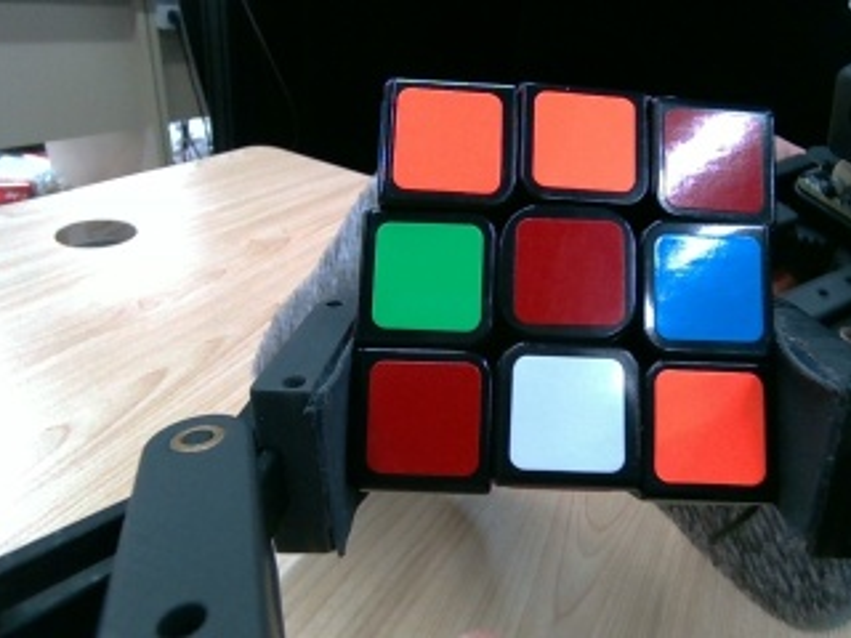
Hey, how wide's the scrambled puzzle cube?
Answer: 6.1 centimeters.
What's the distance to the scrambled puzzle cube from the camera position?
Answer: 8.5 centimeters.
